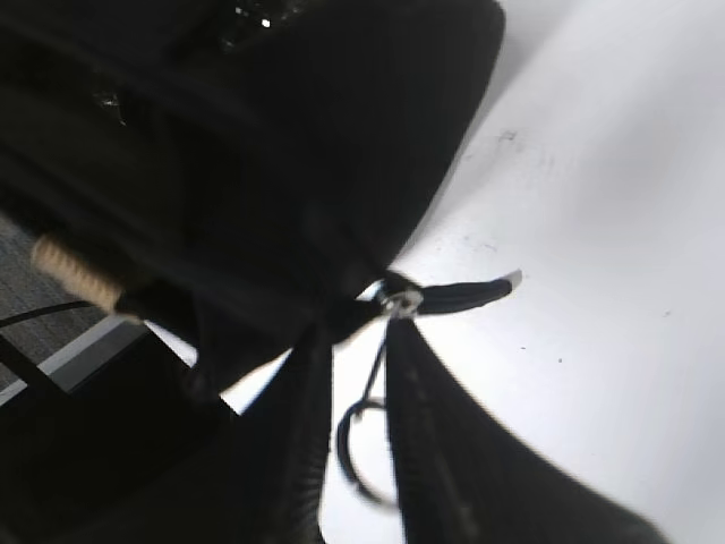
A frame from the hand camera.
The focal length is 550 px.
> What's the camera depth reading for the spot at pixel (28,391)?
58.1 cm
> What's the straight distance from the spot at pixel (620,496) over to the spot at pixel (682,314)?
9.9 cm
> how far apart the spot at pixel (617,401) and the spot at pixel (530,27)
19.0 cm
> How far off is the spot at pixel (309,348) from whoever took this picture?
10.3 cm
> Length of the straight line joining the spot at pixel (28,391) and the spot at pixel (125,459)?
12.2 cm
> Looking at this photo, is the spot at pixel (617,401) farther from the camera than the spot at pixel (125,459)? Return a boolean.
False
